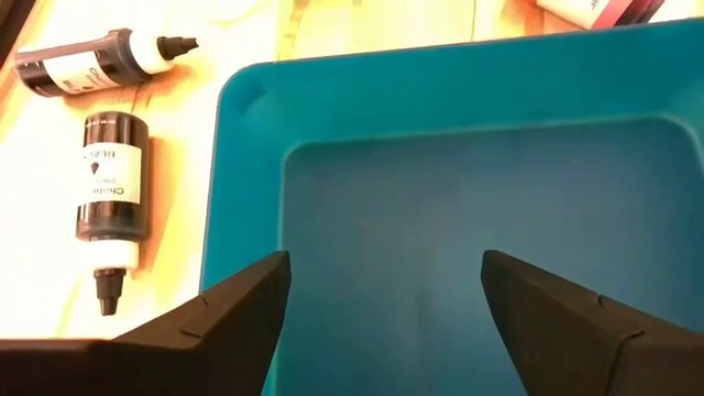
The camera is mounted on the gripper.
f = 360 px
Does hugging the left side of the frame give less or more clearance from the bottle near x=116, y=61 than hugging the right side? Less
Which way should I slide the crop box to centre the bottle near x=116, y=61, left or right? Left
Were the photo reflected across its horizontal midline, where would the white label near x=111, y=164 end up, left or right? Left
